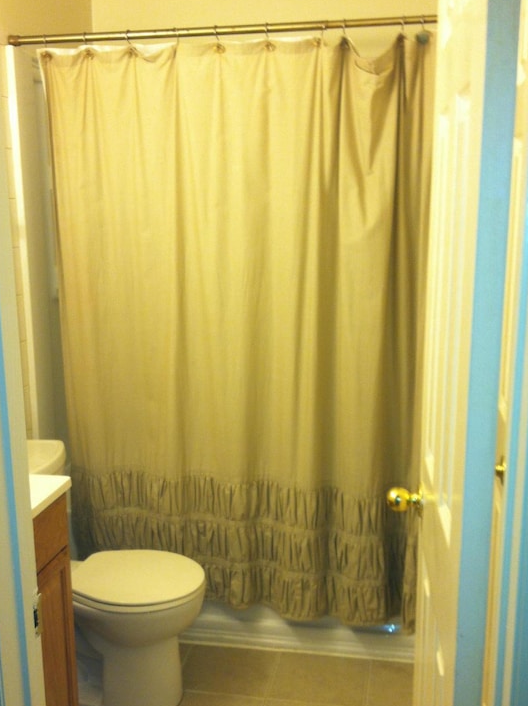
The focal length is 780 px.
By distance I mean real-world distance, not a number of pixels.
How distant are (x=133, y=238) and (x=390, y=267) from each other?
86 cm

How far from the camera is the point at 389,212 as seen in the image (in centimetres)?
243

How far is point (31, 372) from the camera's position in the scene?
267 cm

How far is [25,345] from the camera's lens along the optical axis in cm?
264

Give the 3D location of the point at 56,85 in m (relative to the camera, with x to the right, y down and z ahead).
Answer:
(-0.68, -0.88, 2.57)

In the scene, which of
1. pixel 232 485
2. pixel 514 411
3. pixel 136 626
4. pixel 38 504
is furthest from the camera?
pixel 232 485

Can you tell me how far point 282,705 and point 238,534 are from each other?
1.86 feet

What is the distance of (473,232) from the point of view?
910 mm

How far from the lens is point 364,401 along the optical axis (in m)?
2.52

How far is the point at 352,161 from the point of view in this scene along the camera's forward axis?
244 centimetres

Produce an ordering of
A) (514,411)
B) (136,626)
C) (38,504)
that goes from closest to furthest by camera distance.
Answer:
(514,411)
(38,504)
(136,626)

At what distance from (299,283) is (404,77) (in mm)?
698

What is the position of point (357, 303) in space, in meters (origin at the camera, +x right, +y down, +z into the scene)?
(0.30, -0.16, 2.48)

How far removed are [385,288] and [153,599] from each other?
119 centimetres

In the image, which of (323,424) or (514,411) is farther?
(323,424)

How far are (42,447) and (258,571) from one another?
0.90m

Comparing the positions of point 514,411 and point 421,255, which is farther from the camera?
point 421,255

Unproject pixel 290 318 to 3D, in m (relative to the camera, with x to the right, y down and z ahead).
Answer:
(0.09, -0.11, 2.53)

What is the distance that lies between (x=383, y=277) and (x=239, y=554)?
1.08 m

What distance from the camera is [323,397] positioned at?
101 inches

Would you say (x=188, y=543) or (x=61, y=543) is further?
(x=188, y=543)

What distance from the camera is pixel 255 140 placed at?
8.19 ft

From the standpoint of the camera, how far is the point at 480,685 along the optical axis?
970 mm
